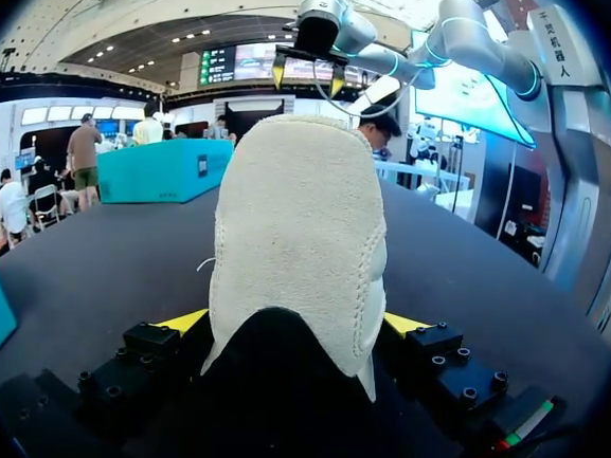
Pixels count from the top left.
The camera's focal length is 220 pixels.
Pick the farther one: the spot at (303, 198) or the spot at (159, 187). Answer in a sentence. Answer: For the spot at (303, 198) versus the spot at (159, 187), the deeper object is the spot at (159, 187).
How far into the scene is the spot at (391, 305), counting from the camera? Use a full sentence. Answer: The distance between the camera and the spot at (391, 305) comes out to 6.6in.
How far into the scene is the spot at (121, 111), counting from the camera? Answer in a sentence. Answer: From the viewpoint of this photo, the spot at (121, 111) is 170.7in away.
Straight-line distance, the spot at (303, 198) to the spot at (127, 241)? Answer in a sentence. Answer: The estimated distance from the spot at (127, 241) to the spot at (303, 198) is 11.8in.
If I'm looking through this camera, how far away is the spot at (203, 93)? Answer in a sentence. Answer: The estimated depth of the spot at (203, 93) from the camera is 219.1in.
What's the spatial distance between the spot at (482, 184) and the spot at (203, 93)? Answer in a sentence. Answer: The actual distance between the spot at (482, 184) and the spot at (203, 93) is close to 288.8in.
